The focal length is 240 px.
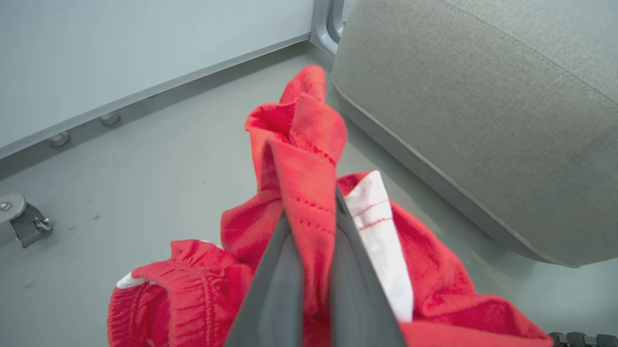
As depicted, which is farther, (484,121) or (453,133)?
(453,133)

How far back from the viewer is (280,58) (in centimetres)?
71.0

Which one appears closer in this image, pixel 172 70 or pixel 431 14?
pixel 431 14

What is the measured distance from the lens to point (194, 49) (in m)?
0.48

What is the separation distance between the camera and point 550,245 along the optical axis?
33.6 cm

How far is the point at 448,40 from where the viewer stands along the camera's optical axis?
12.22 inches

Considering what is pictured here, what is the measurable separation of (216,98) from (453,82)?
0.51m

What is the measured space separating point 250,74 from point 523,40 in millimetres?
580

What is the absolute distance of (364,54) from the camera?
0.40 metres

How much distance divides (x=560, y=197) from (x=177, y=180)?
2.016 ft

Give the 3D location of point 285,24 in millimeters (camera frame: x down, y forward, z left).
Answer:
(-367, 597, 60)

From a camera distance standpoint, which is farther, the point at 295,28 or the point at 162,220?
the point at 295,28

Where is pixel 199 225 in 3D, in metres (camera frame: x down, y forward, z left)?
(0.106, 0.419, 0.197)

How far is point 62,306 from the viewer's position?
1.064ft

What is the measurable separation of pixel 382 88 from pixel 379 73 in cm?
2.5

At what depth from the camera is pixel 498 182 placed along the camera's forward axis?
13.61 inches

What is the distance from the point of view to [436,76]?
13.14 inches

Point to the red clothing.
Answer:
[309,169]
